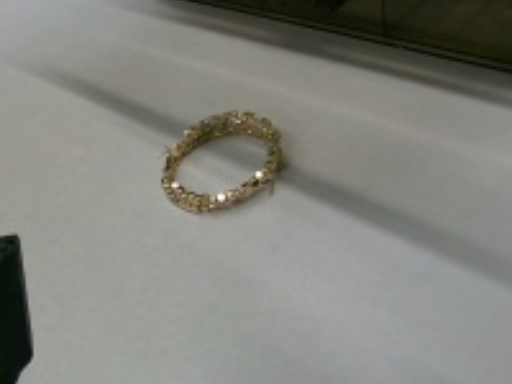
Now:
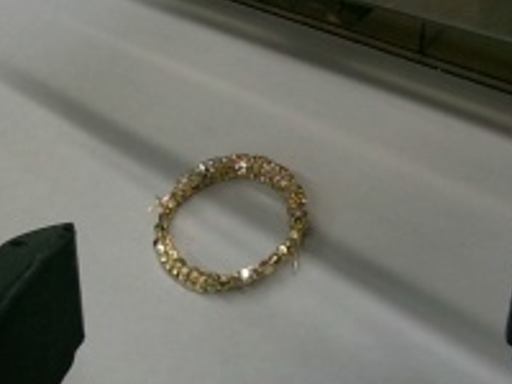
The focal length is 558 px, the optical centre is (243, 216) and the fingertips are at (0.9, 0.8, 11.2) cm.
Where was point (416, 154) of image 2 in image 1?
[376, 108]
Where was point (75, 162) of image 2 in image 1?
[104, 132]
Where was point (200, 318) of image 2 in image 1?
[194, 230]
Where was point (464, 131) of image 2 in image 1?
[417, 90]
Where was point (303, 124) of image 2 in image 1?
[286, 92]
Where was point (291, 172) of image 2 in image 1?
[270, 122]
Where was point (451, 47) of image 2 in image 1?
[408, 30]
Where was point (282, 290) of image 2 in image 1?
[261, 207]
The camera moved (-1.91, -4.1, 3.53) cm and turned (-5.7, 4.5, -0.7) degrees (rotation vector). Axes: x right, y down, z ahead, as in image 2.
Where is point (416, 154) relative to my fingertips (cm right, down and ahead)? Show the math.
Match in image 1: (376, 108)
Lens distortion: small
With the camera's turn undone = (376, 108) rotated by (5.7, -4.5, 0.7) degrees = (335, 53)
Shift in y = 53 − 154 = -101 px
Pixels from centre = 53 − 216 = -163 px
Depth = (focal length × move down − pixels from centre × move ahead) / shift = (558 × (-4.1) − (-163) × 3.53) / (-101) = (-2287.8 − (-575.39)) / (-101) = -1712.41 / (-101) = 17.0 cm
Right of the camera = (x − centre x) × depth / focal length = (416 − 243) × 17.0 / 558 = 5.3 cm
Down from the camera = (y − centre y) × depth / focal length = (154 − 216) × 17.0 / 558 = -1.9 cm
From the fingertips = (right, down, depth) − fingertips = (5.3, -1.9, 17.0) − (0.9, 0.8, 11.2) = (4.4, -2.7, 5.8) cm
Between the fingers? no
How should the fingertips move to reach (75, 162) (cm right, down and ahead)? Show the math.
Match in image 1: (104, 132)
Lens distortion: small
With the camera's turn undone = (104, 132) rotated by (5.7, -4.5, 0.7) degrees = (54, 69)
Shift in y = 69 − 162 = -93 px
Pixels from centre = 69 − 216 = -147 px
Depth = (focal length × move down − pixels from centre × move ahead) / shift = (558 × (-4.1) − (-147) × 3.53) / (-93) = (-2287.8 − (-518.91)) / (-93) = -1768.89 / (-93) = 19.0 cm
Right of the camera = (x − centre x) × depth / focal length = (75 − 243) × 19.0 / 558 = -5.7 cm
Down from the camera = (y − centre y) × depth / focal length = (162 − 216) × 19.0 / 558 = -1.8 cm
From the fingertips = (right, down, depth) − fingertips = (-5.7, -1.8, 19.0) − (0.9, 0.8, 11.2) = (-6.6, -2.6, 7.8) cm
Between the fingers? no
